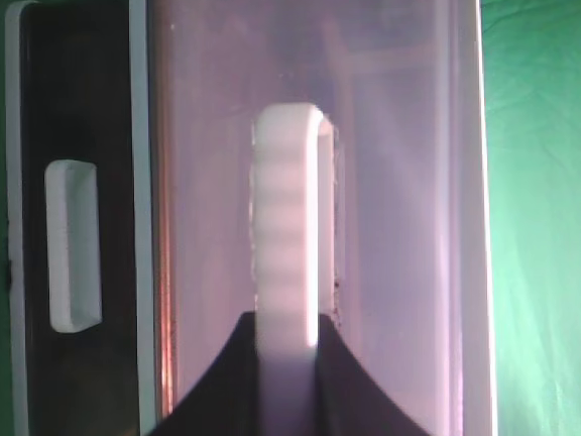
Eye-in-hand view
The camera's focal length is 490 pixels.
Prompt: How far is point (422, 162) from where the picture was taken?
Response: It's roughly 260 mm from the lens.

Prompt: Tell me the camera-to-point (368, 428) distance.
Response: I'd say 73 mm.

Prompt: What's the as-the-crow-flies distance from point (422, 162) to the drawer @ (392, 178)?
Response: Looks like 17 mm.

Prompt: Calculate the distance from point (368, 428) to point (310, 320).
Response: 25 mm or so.

